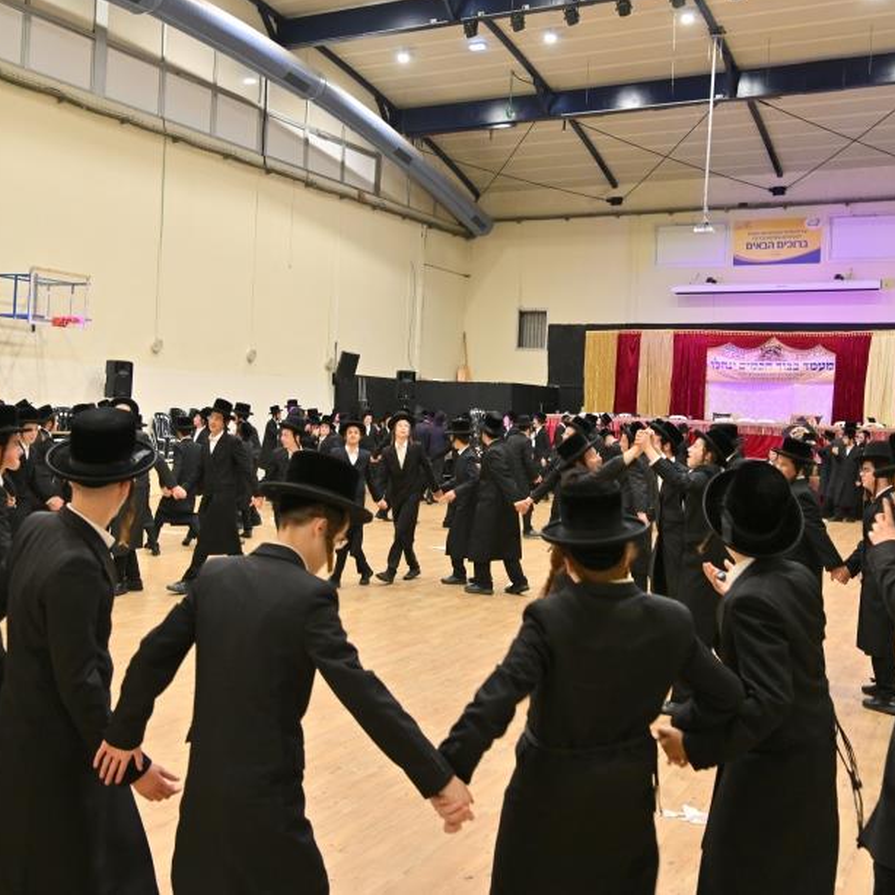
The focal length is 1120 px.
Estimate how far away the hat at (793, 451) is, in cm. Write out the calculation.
Endpoints: (774, 447), (810, 464)
Real size ≈ 26.0 cm
Size in the image = √((810 − 774)² + (464 − 447)²) = 40 px
Depth = focal length × real size / size in the image = 1120 × 26.0 / 40 = 728.0 cm
